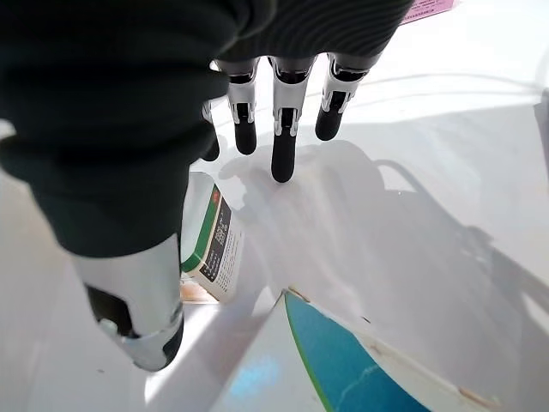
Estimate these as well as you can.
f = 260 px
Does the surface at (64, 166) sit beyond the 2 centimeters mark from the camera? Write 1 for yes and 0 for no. 1
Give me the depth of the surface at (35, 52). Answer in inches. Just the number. 1.6
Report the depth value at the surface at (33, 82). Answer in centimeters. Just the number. 4.1
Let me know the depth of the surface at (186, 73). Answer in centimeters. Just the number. 5.1
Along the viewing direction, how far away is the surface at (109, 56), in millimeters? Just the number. 42
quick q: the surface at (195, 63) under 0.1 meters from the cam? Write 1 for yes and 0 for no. 1
